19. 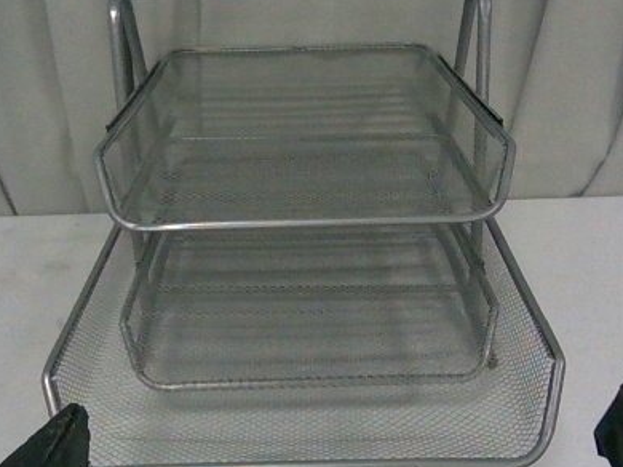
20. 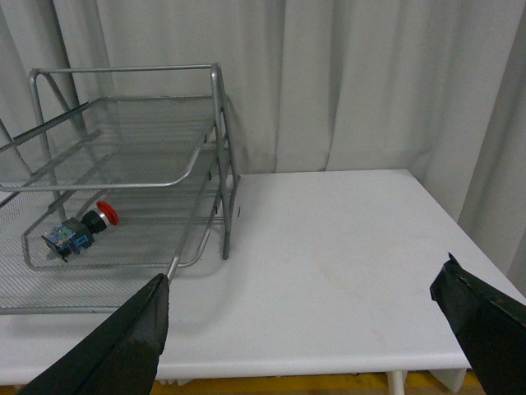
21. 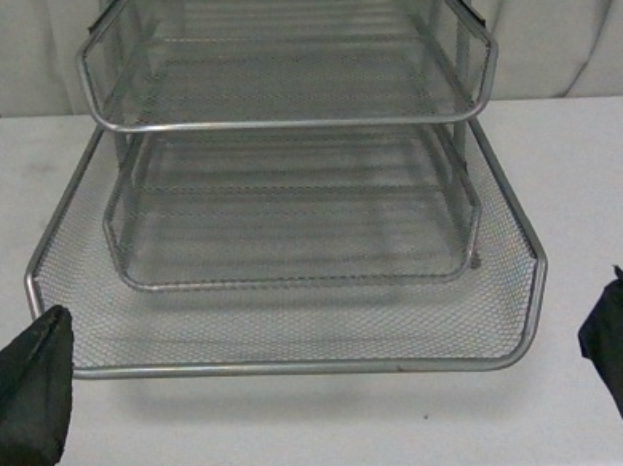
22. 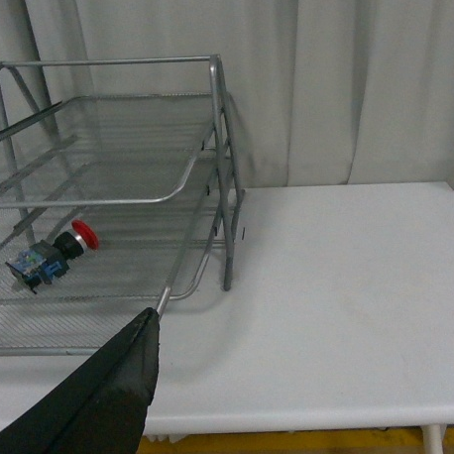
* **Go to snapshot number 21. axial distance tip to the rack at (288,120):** 25.2 cm
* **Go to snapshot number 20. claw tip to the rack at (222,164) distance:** 41.1 cm
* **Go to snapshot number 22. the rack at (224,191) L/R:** left
